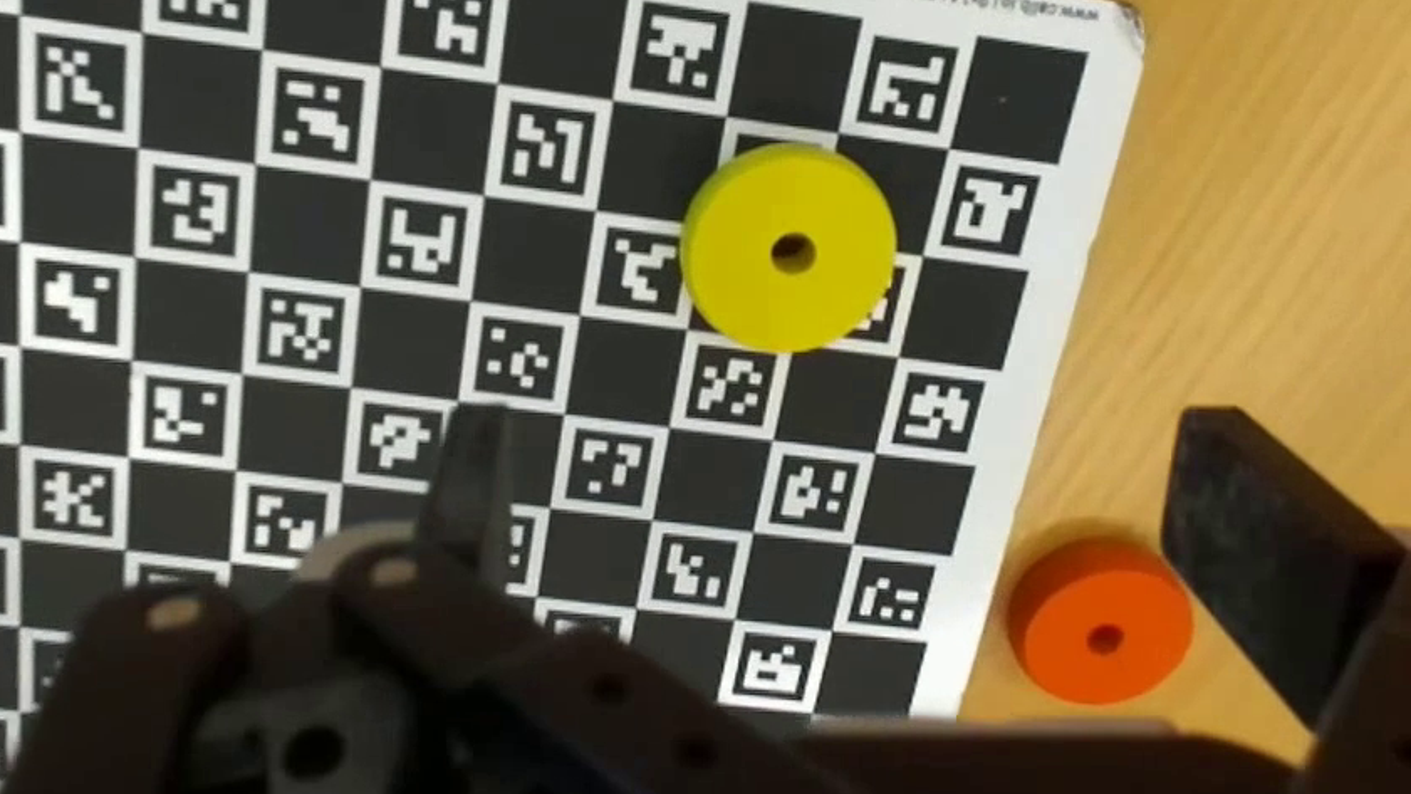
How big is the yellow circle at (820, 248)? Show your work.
Physical size: about 3.6 cm
Opposite edges: (682, 248), (895, 248)
Size in the image = 895 - 682 = 213 px
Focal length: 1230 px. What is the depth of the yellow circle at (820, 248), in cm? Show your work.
Depth = focal length * physical size / size in the image = 1230 * 3.6 / 213 = 20.8 cm
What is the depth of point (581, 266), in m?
0.220
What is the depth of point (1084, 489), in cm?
25.2
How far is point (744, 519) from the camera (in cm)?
23.7
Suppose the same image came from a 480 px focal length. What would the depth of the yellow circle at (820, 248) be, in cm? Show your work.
Depth = focal length * physical size / size in the image = 480 * 3.6 / 213 = 8.1 cm
